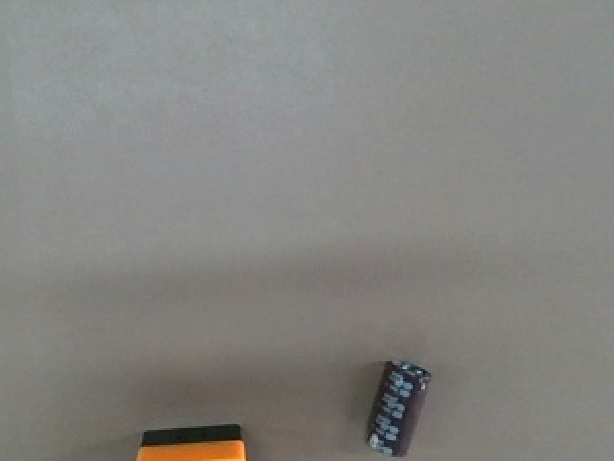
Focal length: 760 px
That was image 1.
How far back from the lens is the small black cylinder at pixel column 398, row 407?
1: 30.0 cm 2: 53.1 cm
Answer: 2
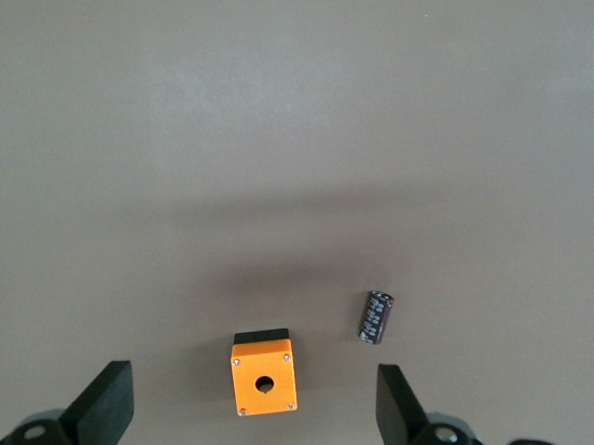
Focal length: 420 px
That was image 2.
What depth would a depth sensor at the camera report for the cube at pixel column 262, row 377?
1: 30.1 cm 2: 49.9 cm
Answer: 2
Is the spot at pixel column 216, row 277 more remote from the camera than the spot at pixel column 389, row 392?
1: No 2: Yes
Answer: 2
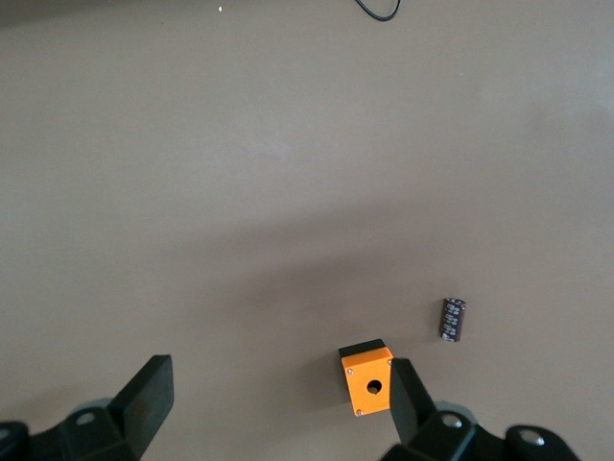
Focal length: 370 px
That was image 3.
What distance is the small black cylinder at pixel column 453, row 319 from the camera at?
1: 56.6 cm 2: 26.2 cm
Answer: 1
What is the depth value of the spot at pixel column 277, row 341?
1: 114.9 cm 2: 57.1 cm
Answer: 2
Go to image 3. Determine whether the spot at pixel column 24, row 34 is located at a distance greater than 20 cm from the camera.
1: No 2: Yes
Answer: 2
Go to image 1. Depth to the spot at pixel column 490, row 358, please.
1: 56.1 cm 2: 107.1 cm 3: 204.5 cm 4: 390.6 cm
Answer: 1
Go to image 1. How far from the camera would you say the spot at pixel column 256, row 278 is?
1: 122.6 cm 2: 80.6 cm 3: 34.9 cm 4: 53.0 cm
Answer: 4
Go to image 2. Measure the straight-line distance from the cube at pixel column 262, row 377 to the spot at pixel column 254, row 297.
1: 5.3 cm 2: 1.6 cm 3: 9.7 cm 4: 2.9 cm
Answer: 3
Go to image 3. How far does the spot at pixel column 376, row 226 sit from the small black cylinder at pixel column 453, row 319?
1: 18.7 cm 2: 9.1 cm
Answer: 1
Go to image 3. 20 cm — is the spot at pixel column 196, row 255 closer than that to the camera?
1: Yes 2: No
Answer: 2
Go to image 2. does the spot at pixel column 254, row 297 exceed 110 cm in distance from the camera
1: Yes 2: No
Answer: 2
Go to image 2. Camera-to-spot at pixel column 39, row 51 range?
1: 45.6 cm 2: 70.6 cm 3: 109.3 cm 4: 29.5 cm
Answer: 1
